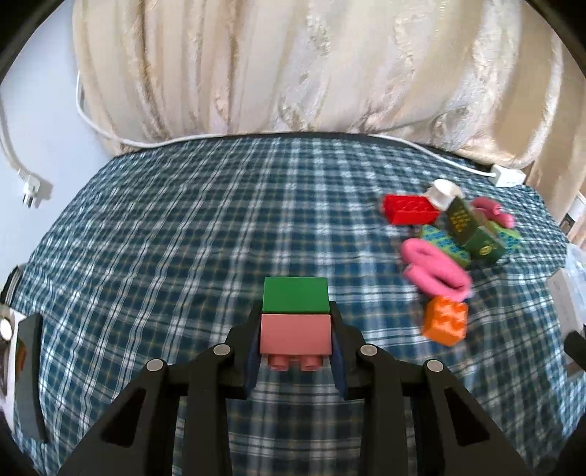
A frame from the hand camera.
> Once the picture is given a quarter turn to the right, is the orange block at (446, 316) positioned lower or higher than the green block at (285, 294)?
Lower.
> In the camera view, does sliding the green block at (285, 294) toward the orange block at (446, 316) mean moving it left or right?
Right.
